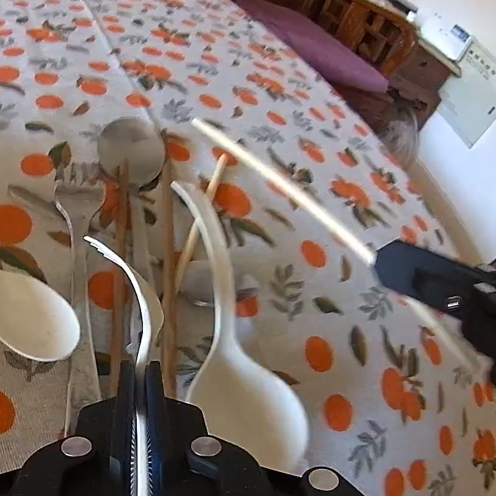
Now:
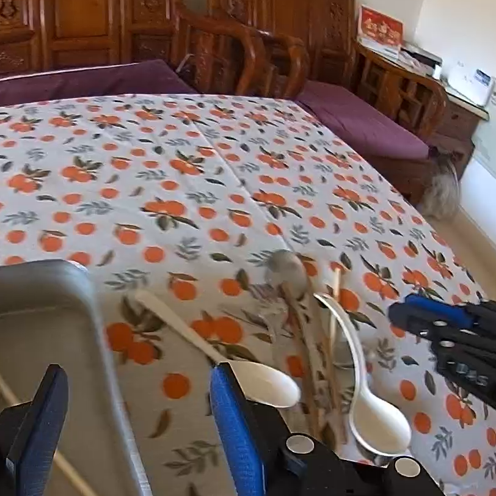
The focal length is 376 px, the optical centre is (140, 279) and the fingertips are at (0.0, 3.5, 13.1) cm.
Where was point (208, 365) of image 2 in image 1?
out of view
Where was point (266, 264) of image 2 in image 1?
[102, 136]
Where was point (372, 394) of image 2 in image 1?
[244, 355]
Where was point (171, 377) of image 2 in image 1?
out of view
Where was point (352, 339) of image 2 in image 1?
[216, 255]
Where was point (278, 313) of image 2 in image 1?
[90, 200]
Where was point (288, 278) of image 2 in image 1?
[131, 154]
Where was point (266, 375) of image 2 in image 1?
[37, 297]
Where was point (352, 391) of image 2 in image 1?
[209, 344]
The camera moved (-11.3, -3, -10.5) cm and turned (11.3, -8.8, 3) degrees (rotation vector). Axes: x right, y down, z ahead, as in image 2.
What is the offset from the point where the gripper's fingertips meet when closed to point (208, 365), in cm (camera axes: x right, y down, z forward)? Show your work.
Match in image 1: out of view, so can't triangulate
Depth by eye ≈ 28.0 cm
Right of the camera ≈ 5.2 cm
Down from the camera ≈ 6.6 cm
From the fingertips = (right, down, depth) - fingertips = (5.2, 6.6, 28.0) - (0.0, 3.5, 13.1) = (5.2, 3.1, 14.9) cm
If I closed now, would that point be between the fingertips? no
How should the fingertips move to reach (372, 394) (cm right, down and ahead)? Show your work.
Match in image 1: (244, 355)
Lens distortion: too large to triangulate
Depth by eye ≈ 25.3 cm
Right of the camera ≈ 18.8 cm
Down from the camera ≈ 9.4 cm
From the fingertips = (right, down, depth) - fingertips = (18.8, 9.4, 25.3) - (0.0, 3.5, 13.1) = (18.8, 5.9, 12.2) cm
If I closed now, would that point be between the fingertips? no
